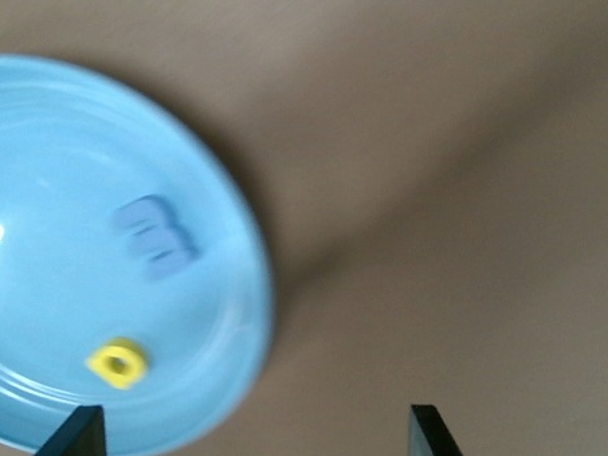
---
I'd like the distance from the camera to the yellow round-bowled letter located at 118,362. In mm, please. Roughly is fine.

261 millimeters.

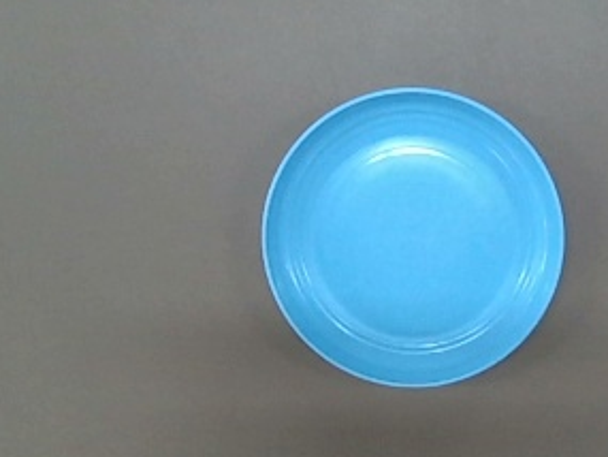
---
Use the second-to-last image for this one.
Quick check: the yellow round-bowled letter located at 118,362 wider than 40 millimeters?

No.

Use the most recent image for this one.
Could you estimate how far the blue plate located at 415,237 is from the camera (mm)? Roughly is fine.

561 millimeters.

